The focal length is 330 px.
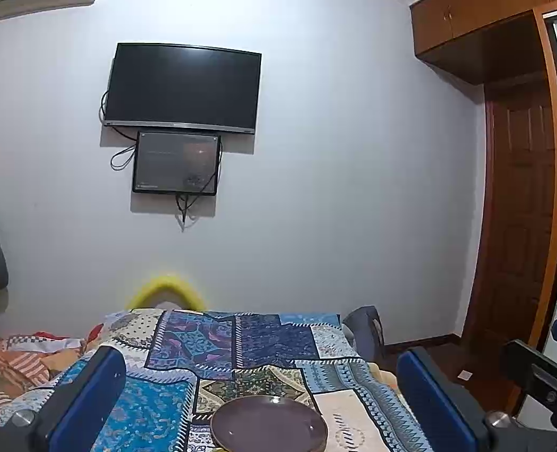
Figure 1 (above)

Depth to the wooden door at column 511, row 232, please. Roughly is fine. The wooden door at column 511, row 232 sits about 1.8 m away.
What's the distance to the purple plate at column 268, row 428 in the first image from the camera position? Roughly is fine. Roughly 0.5 m.
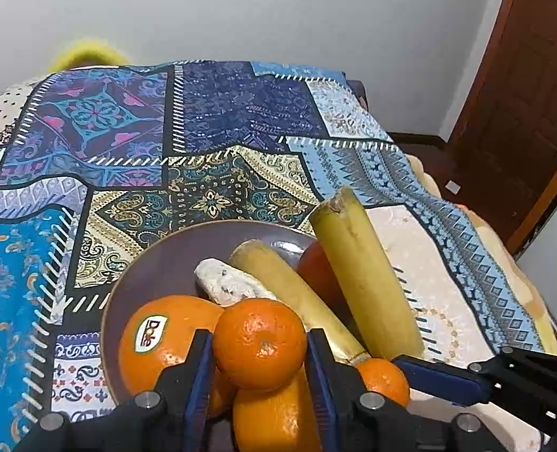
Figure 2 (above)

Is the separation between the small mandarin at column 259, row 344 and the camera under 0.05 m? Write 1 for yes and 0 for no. 0
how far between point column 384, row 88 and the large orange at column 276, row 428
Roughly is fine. They're about 1.8 m apart.
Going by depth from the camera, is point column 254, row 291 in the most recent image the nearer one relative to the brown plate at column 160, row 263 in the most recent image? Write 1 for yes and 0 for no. 1
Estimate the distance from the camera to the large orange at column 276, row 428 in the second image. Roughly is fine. Roughly 0.1 m from the viewpoint.
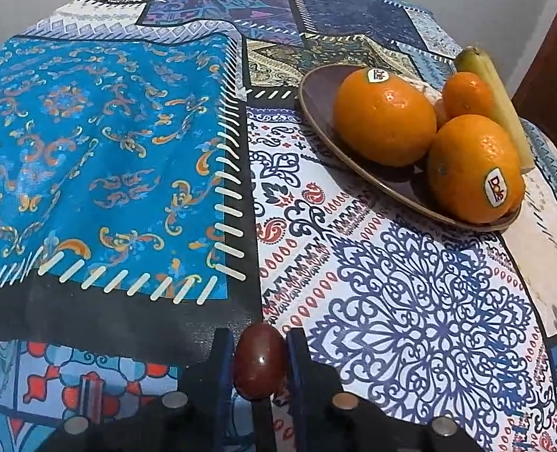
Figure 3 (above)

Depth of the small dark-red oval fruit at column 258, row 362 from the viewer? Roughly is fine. Roughly 0.1 m.
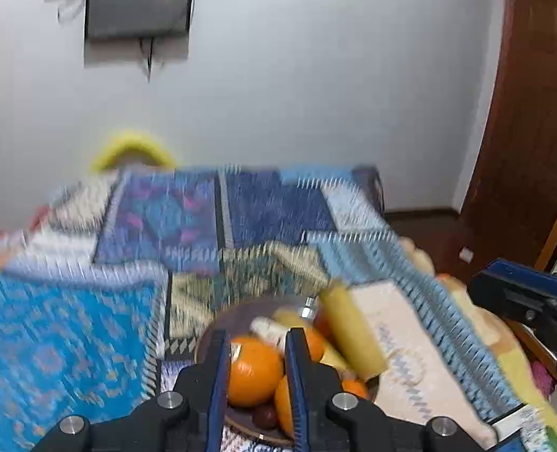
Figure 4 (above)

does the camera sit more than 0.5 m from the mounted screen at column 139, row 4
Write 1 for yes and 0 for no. 1
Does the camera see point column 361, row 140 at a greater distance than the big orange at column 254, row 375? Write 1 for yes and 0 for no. 1
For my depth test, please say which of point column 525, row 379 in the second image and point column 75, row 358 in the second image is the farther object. Point column 75, row 358 in the second image is deeper.
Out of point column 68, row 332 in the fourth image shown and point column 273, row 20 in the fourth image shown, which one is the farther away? Point column 273, row 20 in the fourth image shown is the farther one.
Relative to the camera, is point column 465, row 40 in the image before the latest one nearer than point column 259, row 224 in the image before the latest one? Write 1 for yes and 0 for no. 0
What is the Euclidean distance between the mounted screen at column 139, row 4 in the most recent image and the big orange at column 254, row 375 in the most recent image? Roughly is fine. About 1.2 m.
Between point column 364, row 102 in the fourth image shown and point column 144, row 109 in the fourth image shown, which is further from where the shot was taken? It's point column 364, row 102 in the fourth image shown.
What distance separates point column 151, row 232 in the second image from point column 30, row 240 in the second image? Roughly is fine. Roughly 0.1 m.
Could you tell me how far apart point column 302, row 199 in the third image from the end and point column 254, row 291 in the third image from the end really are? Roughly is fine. The distance is about 0.2 m.
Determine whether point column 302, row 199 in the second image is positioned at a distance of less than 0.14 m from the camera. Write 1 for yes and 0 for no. 0
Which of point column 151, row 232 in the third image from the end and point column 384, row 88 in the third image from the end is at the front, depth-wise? Going with point column 151, row 232 in the third image from the end.
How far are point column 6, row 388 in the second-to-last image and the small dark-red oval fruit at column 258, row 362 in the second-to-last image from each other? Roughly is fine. Just about 0.1 m.
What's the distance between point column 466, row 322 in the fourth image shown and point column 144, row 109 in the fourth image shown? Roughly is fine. My estimate is 1.3 m.
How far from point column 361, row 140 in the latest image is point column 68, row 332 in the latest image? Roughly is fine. About 1.6 m, straight-line.
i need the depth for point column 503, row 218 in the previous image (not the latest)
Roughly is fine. The camera is 0.2 m from point column 503, row 218 in the previous image (not the latest).
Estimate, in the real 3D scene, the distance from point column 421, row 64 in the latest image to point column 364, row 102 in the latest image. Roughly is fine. 0.4 m or so.
